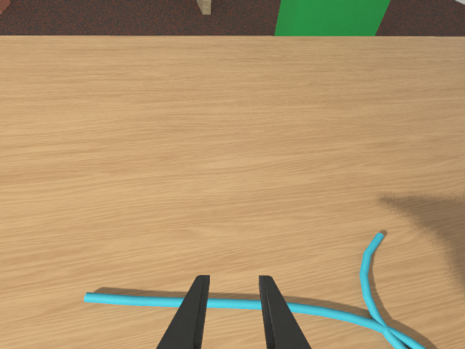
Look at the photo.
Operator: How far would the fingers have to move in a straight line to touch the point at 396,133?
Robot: That's about 36.3 cm.
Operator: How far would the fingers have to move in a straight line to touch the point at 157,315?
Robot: That's about 11.9 cm.
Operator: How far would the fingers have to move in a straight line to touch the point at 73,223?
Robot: That's about 19.2 cm.
